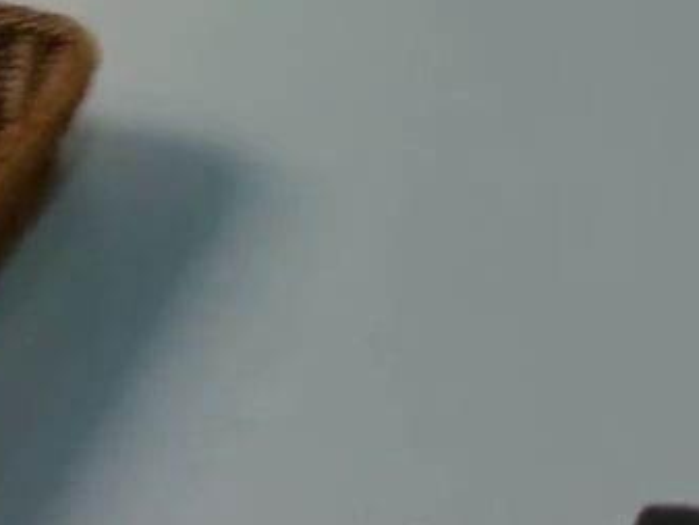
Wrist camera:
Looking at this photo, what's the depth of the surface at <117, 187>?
That's 62.4 cm.
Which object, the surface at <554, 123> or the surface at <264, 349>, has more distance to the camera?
Probably the surface at <554, 123>.
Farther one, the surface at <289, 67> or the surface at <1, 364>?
The surface at <289, 67>.
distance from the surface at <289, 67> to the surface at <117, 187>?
I get 13.2 cm.
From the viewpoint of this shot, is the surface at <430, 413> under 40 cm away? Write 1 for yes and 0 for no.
0
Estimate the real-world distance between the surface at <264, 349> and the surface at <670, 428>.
It comes to 16.7 cm.
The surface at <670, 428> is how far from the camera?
Roughly 51.5 cm.
